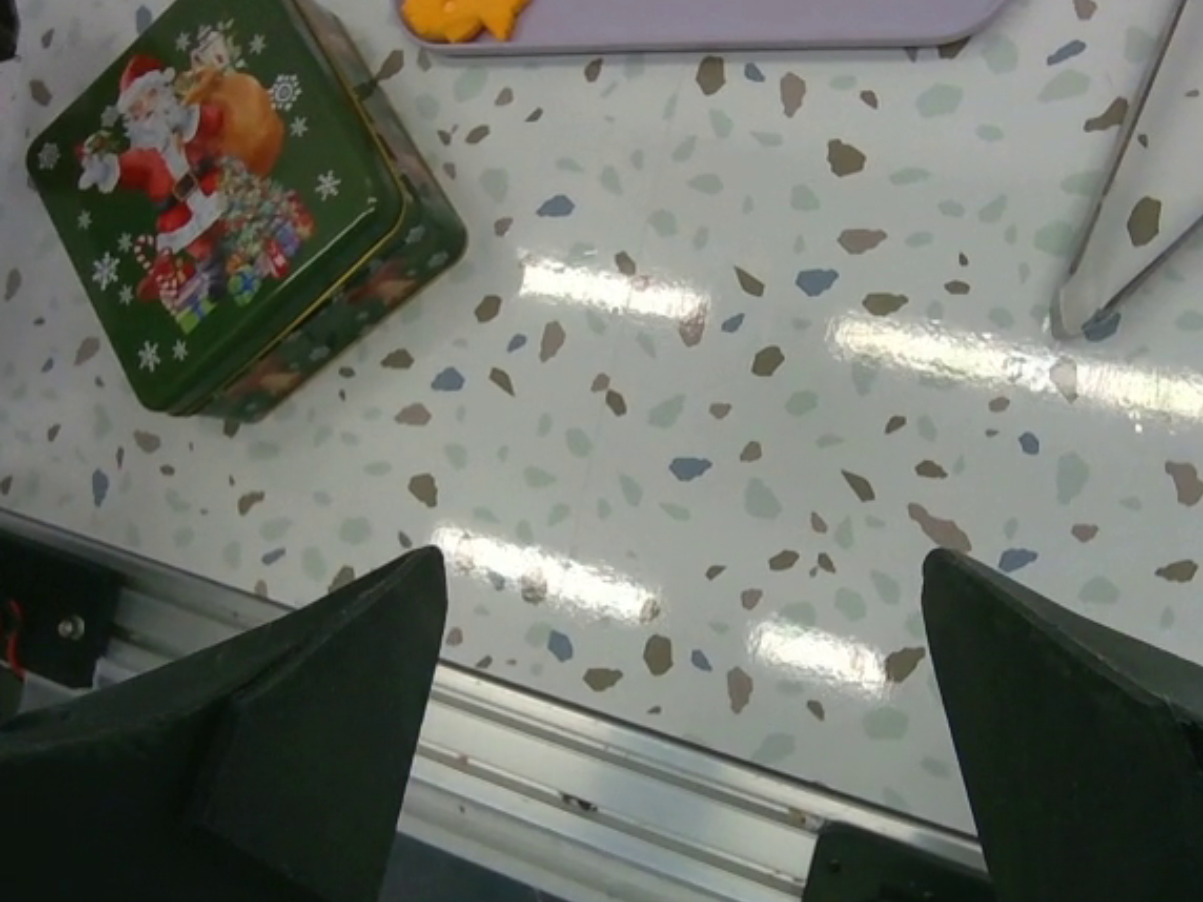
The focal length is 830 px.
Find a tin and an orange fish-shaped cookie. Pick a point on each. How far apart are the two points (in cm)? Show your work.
Tin: pixel (234, 188), depth ≈ 37.6 cm
Orange fish-shaped cookie: pixel (467, 1), depth ≈ 40.4 cm
Gap across the image ≈ 14.2 cm
Depth gap = 40.4 − 37.6 = 2.8 cm
Total distance = √(gap across the image² + depth gap²) = √(14.2² + 2.8²) = 14.5 cm
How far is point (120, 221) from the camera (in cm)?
39.8
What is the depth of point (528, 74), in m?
0.413
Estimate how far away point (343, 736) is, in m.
0.106
